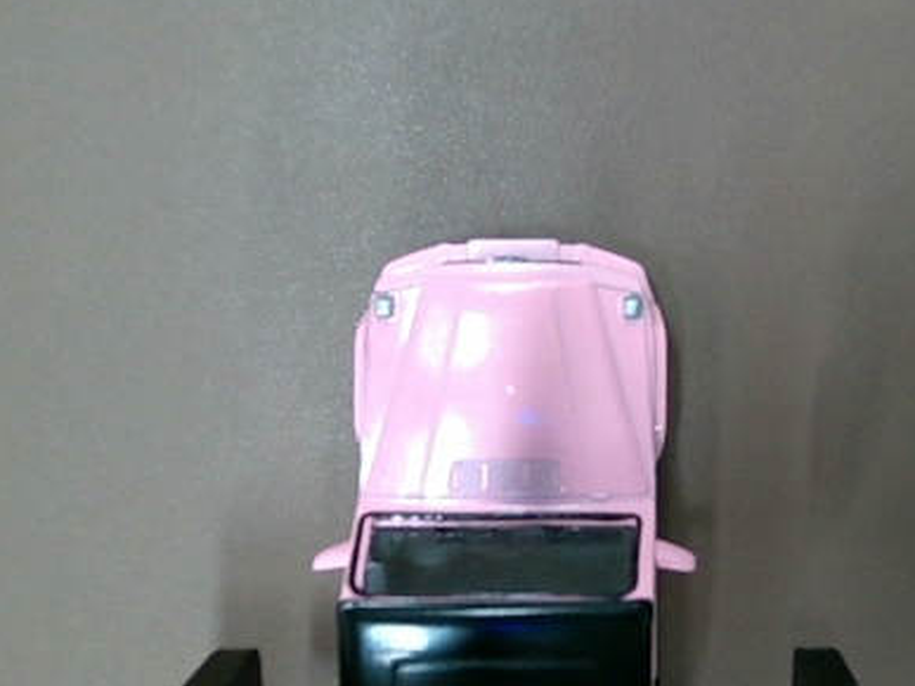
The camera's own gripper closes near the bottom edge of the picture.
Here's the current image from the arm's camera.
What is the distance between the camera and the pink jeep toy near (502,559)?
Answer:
roughly 13.3 centimeters
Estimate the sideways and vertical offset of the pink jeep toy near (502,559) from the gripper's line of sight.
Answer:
left by 0.2 centimeters, up by 3.0 centimeters
